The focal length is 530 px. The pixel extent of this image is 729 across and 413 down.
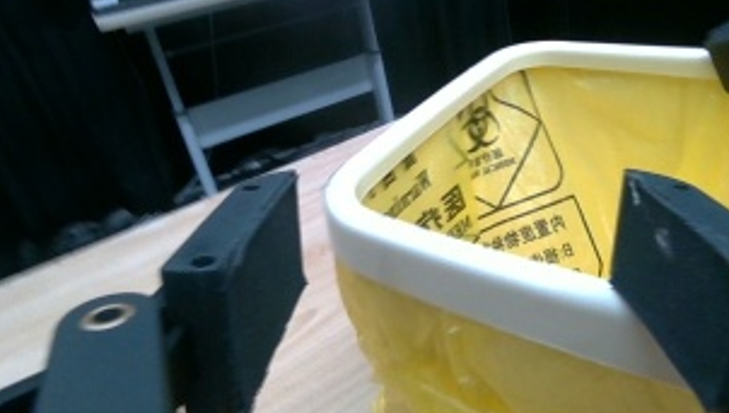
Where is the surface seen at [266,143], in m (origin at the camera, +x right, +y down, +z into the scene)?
(-0.402, -0.264, 2.221)

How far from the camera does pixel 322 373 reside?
30.3 centimetres

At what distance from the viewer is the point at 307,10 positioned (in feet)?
6.398

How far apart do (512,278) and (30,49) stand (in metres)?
2.023

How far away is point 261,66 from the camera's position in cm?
199.5

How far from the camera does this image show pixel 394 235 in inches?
5.27

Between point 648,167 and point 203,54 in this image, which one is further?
point 203,54

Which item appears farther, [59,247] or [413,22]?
[413,22]

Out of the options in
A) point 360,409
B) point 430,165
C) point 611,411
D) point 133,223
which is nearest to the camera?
point 611,411

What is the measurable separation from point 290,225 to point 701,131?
0.194 metres

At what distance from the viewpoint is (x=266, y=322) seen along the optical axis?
8.6cm

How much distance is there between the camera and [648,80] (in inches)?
8.43

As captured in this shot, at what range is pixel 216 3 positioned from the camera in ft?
4.626

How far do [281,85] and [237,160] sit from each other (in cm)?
40.3

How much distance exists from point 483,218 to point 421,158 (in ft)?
0.184

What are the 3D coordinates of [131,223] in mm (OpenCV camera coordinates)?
(-836, 58, 1974)

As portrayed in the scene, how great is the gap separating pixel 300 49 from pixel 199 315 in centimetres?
204.0

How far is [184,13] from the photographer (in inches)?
55.04

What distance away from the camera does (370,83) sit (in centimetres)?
204.5

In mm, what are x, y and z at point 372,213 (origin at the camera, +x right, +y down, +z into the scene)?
(3, 2, 149)

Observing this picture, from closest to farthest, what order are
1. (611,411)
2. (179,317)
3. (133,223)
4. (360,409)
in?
(179,317), (611,411), (360,409), (133,223)

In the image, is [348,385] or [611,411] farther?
[348,385]

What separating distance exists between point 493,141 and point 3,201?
203.0 cm
